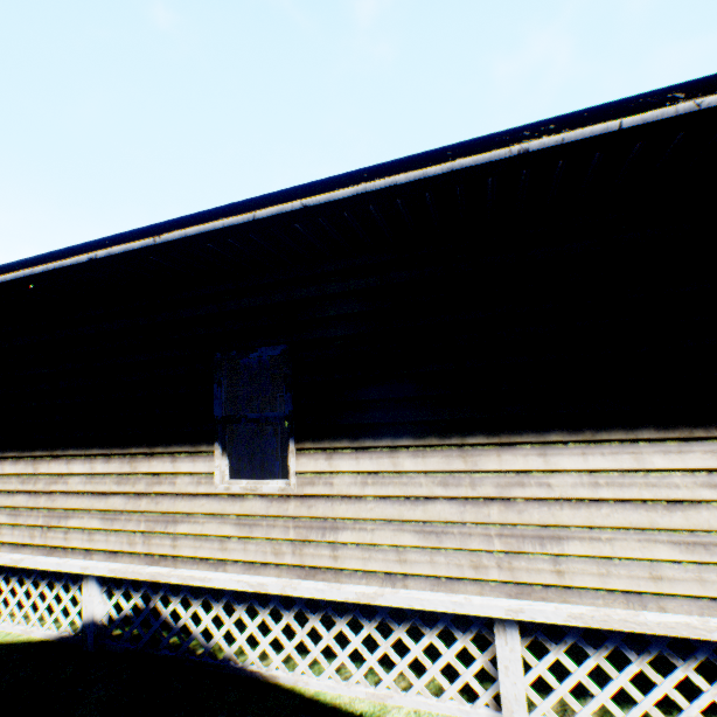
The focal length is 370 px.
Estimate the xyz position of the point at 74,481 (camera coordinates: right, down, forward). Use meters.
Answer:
(-3.82, 1.66, 5.06)

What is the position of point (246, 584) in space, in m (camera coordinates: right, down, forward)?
(-1.18, 2.39, 3.96)

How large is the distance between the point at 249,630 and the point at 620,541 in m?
3.81

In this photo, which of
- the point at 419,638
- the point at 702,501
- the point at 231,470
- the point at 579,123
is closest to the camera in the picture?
the point at 579,123

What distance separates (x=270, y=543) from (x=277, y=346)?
2.14m

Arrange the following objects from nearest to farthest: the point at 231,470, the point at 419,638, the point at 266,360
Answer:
the point at 419,638, the point at 231,470, the point at 266,360

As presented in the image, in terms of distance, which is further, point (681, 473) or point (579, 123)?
point (681, 473)

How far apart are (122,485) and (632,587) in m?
5.51

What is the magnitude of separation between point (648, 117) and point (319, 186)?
2078 millimetres

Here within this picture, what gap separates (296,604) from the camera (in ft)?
13.0

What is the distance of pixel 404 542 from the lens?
3.58 meters

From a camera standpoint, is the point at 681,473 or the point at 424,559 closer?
the point at 681,473

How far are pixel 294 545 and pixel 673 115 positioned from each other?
15.0ft

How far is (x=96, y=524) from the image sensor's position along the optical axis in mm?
4859

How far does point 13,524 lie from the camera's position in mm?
5362

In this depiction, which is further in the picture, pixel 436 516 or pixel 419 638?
pixel 419 638

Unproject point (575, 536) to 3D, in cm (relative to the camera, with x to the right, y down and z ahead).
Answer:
(183, 150, 312)

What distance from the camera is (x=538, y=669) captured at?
3.18 m

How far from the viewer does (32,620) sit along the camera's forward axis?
517 centimetres

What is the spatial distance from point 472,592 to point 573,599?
32.2 inches

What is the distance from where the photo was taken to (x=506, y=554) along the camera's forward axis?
3.28m

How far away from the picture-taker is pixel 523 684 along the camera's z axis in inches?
124

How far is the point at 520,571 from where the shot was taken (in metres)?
3.23
